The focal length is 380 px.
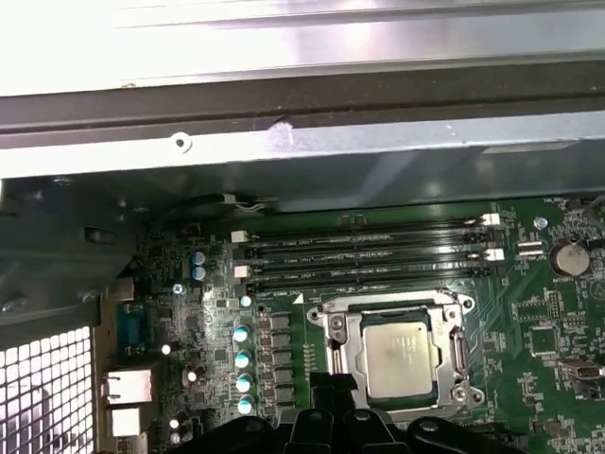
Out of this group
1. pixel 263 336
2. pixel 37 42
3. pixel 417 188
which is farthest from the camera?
pixel 37 42

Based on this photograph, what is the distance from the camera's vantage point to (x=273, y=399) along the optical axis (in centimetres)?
22.2

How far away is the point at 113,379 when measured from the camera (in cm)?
19.5

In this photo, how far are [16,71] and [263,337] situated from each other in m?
0.257

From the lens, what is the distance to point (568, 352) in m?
0.228

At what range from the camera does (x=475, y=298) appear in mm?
230

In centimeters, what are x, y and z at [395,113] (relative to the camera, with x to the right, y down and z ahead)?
(2.1, -2.7, 8.6)

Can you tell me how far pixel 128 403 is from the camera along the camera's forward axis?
19.6 centimetres

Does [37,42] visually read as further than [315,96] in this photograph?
Yes

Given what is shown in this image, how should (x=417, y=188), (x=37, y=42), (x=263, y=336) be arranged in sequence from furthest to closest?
(x=37, y=42) > (x=263, y=336) > (x=417, y=188)

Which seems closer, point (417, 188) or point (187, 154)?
point (187, 154)

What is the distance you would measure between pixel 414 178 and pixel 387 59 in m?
0.146

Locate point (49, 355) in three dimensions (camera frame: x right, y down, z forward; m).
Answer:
(-0.108, 0.053, 0.158)

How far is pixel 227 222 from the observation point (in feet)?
0.764

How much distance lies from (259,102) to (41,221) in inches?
3.29

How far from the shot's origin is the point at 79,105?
0.084 meters

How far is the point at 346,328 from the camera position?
221 millimetres

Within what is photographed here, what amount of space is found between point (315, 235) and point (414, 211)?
6.4 cm

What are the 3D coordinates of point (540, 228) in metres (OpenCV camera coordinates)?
(0.150, -0.002, 0.233)

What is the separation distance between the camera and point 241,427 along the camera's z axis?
3.90 inches

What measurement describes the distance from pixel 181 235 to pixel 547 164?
0.196 metres

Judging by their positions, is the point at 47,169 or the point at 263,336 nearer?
the point at 47,169

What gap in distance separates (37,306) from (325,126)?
125mm
